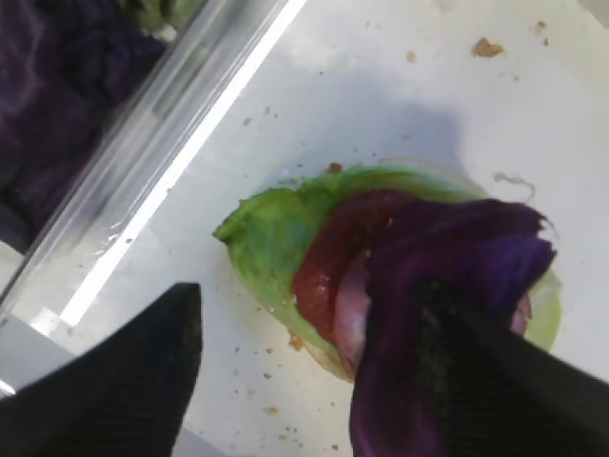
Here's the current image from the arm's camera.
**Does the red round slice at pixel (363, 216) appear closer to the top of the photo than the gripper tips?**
Yes.

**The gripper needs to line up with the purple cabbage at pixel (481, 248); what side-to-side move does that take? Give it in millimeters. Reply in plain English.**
I'd say 43 mm right.

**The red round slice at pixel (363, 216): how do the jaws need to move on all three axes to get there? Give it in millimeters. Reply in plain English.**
Move the gripper 19 mm right, 10 mm up and 43 mm forward.

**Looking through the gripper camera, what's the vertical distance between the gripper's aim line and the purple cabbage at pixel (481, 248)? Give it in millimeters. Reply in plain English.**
Should be 17 mm up.

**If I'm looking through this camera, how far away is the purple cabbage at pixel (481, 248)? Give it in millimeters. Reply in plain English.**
Approximately 118 mm.

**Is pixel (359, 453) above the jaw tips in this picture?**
No.

